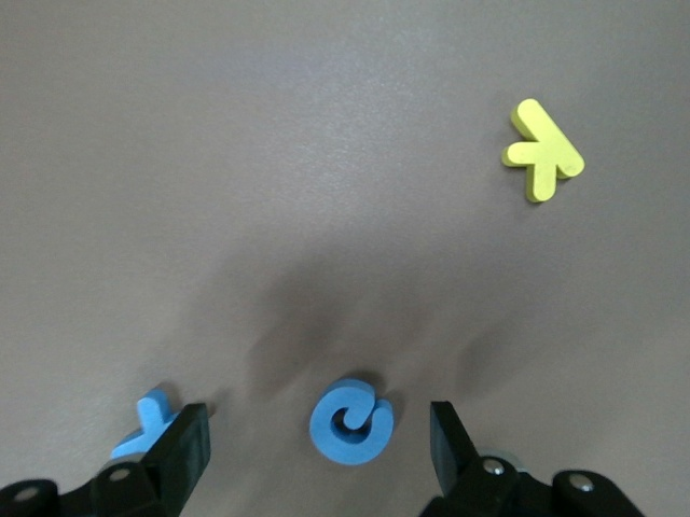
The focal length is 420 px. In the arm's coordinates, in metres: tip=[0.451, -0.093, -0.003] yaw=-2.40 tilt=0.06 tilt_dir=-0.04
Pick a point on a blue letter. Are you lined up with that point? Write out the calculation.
Blue letter: pixel (350, 419)
Spot straight below the gripper: (320, 411)
Gap right in the image ~ 0.012 m
Gap up in the image ~ -0.002 m
Image right, in the arm's axes = (cos(yaw), sin(yaw)) = (cos(-2.40), sin(-2.40)) = (-0.737, -0.675)
Image up, in the arm's axes = (-sin(yaw), cos(yaw)) = (0.675, -0.737)
Move = gap right * image right + gap up * image up = 0.012 * (-0.737, -0.675) + (-0.002) * (0.675, -0.737) = (-0.010, -0.007) m
Goal = tip + move = (0.451, -0.093) + (-0.010, -0.007) = (0.441, -0.100) m
Distance to move = sqrt((-0.010)**2 + (-0.007)**2) = 0.012 m
Lined up (within 0.02 m)? 0.012 < 0.02, so yes
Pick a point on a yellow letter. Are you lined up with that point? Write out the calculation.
Yellow letter: pixel (542, 162)
Spot straight below the gripper: (320, 411)
Gap right in the image ~ 0.084 m
Gap up in the image ~ 0.096 m
Image right, in the arm's axes = (cos(yaw), sin(yaw)) = (cos(-2.40), sin(-2.40)) = (-0.737, -0.675)
Image up, in the arm's axes = (-sin(yaw), cos(yaw)) = (0.675, -0.737)
Move = gap right * image right + gap up * image up = 0.084 * (-0.737, -0.675) + 0.096 * (0.675, -0.737) = (0.003, -0.127) m
Goal = tip + move = (0.451, -0.093) + (0.003, -0.127) = (0.454, -0.220) m
Distance to move = sqrt(0.003**2 + (-0.127)**2) = 0.127 m
Lined up (within 0.02 m)? 0.127 >= 0.02, so no
